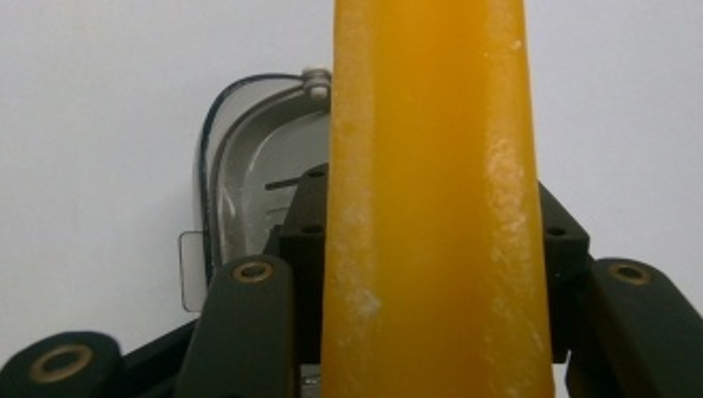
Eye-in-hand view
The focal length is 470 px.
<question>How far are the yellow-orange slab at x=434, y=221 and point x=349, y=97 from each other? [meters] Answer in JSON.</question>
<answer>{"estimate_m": 0.025}</answer>
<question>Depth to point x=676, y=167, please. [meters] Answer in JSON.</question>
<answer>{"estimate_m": 0.212}</answer>
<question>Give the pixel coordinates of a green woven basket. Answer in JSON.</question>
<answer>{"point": null}</answer>
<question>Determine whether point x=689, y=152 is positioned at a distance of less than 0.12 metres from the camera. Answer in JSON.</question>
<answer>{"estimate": false}</answer>
